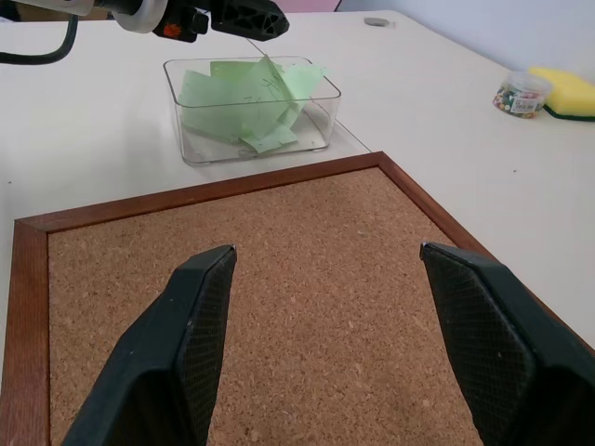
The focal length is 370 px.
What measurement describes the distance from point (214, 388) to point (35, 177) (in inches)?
10.84

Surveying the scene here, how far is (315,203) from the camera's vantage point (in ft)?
0.94

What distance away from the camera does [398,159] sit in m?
0.36

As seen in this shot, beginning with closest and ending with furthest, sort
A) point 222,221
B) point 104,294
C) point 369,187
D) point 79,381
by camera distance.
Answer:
point 79,381, point 104,294, point 222,221, point 369,187

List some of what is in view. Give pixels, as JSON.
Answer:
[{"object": "clear box", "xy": [250, 101]}]

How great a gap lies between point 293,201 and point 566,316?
0.673ft

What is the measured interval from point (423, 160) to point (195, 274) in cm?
33.7

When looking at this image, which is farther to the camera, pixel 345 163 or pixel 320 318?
pixel 345 163

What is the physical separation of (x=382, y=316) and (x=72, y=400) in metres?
0.16

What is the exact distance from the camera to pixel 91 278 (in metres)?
0.21

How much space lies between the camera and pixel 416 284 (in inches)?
9.37

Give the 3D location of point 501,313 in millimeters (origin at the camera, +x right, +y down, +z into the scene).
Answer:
(38, 16, 65)

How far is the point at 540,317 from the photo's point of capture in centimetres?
6.3

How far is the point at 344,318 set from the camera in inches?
8.37

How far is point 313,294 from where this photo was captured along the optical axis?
0.730 feet

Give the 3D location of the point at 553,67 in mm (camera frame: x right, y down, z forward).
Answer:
(420, -249, 578)

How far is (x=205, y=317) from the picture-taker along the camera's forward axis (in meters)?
0.07

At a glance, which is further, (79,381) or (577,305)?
(577,305)
